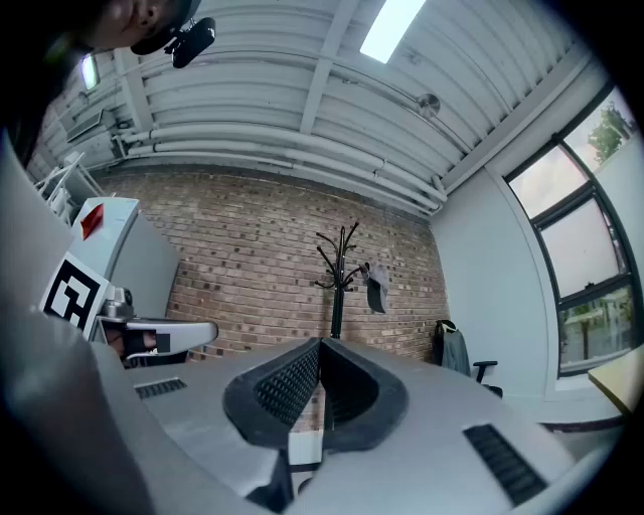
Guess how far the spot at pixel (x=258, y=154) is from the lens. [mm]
1211 millimeters
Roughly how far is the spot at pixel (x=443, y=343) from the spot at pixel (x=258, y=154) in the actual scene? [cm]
236.8 centimeters
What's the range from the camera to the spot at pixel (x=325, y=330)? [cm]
102.0 centimeters
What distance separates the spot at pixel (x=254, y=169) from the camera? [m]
1.354 meters
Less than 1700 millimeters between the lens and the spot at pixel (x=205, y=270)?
yes
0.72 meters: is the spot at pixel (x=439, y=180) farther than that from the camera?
yes
